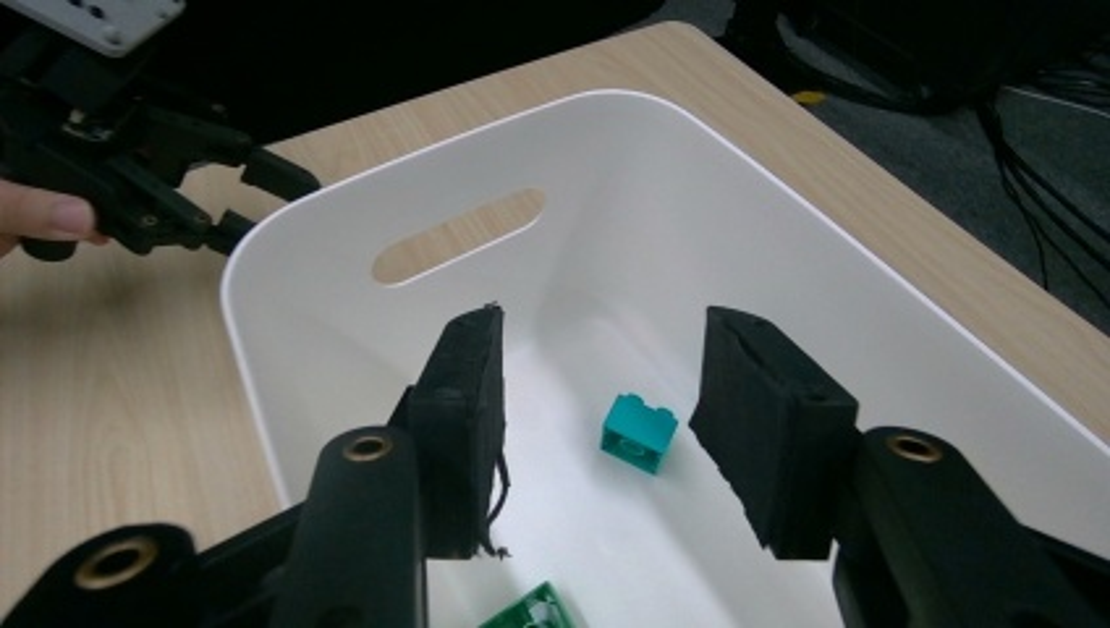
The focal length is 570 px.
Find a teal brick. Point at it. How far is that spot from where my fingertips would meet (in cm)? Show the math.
Where the fingertips would meet: pixel (599, 346), depth ~ 11.2 cm
Teal brick: pixel (640, 433), depth ~ 26.3 cm
Forward = object depth - fingertip depth = 26.3 - 11.2 = 15.1 cm
Right of the fingertips ~ 3.1 cm
Down from the fingertips ~ 4.9 cm
Straight-line distance = sqrt(forward**2 + right**2 + down**2) = sqrt(15.1**2 + 3.1**2 + 4.9**2) = 16.2 cm
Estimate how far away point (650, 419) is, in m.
0.267
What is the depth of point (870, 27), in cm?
148.4
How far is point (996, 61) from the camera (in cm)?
131.5
